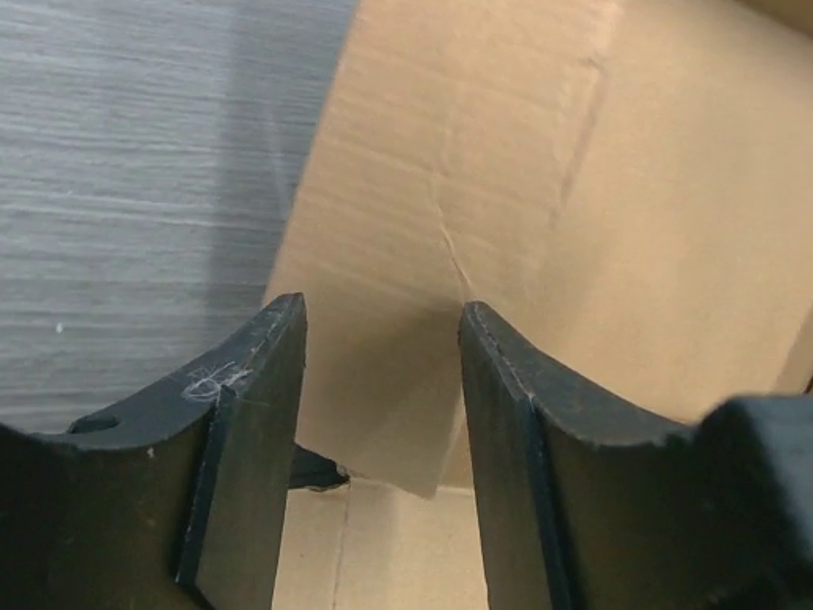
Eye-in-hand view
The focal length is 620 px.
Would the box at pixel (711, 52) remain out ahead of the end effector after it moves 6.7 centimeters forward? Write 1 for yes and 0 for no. 1
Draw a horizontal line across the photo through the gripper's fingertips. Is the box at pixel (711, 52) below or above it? above
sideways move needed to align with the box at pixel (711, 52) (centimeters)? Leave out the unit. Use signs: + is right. +13.5
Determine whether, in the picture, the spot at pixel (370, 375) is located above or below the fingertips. below
